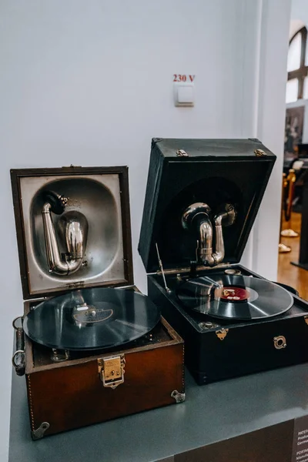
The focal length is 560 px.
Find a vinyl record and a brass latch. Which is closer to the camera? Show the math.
Vinyl record: at (91, 319), depth ≈ 105.4 cm
Brass latch: at (112, 370), depth ≈ 91.7 cm
Comparison: 91.7 < 105.4
Closer: brass latch
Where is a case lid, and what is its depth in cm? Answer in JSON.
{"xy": [200, 185], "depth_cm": 123.9}
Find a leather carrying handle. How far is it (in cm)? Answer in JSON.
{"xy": [19, 350], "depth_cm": 98.9}
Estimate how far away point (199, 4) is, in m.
1.305
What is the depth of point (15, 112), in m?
1.219
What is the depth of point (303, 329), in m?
1.043
